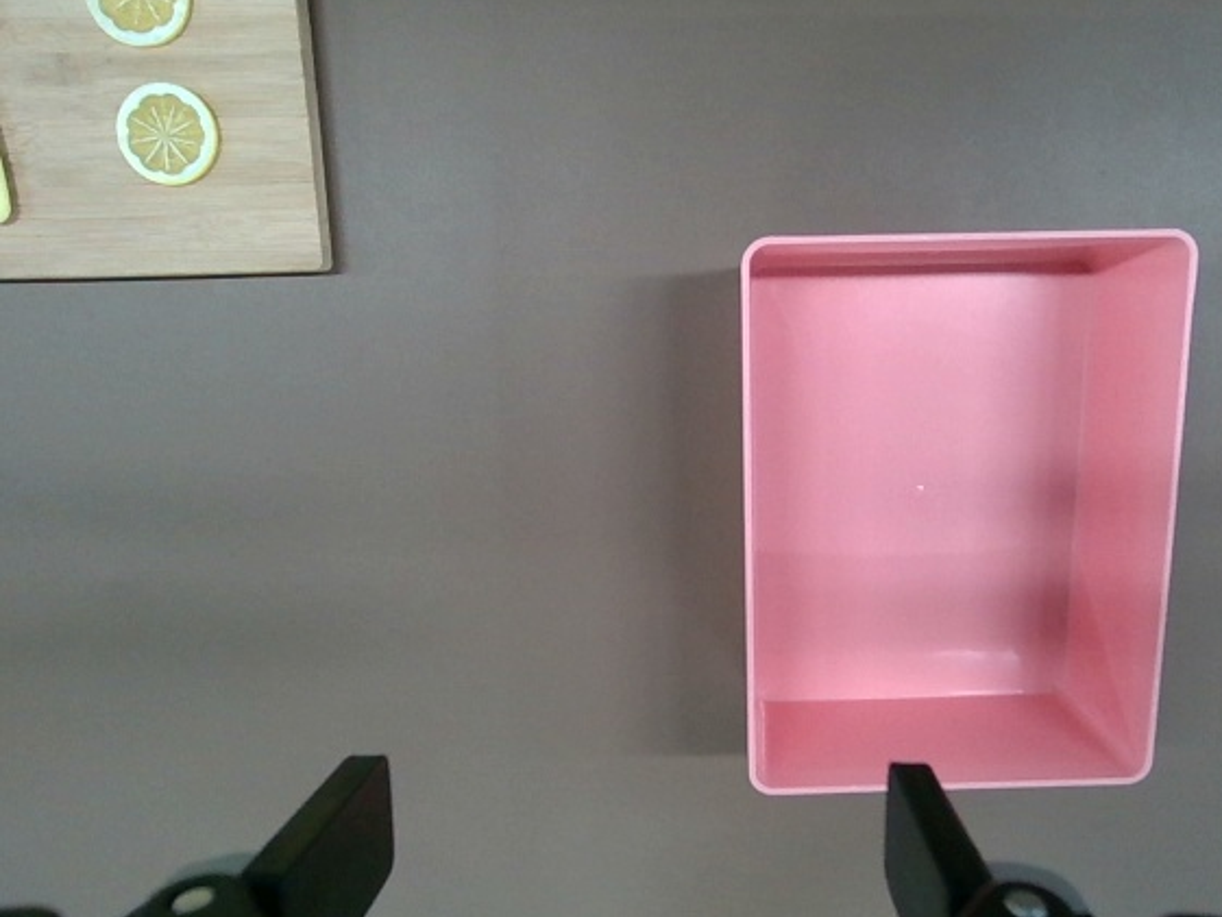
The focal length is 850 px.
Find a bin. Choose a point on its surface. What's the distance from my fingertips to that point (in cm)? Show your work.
Where the fingertips would meet: at (647, 778), depth ≈ 16.4 cm
Bin: at (1133, 512), depth ≈ 50.6 cm
Forward = object depth - fingertip depth = 50.6 - 16.4 = 34.2 cm
Right of the fingertips ≈ 27.1 cm
Down from the fingertips ≈ -3.5 cm
Straight-line distance = sqrt(forward^2 + right^2 + down^2) = sqrt(34.2^2 + 27.1^2 + (-3.5)^2) = 43.8 cm
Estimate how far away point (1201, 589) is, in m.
0.59
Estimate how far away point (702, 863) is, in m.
0.63
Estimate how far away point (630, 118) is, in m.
0.52
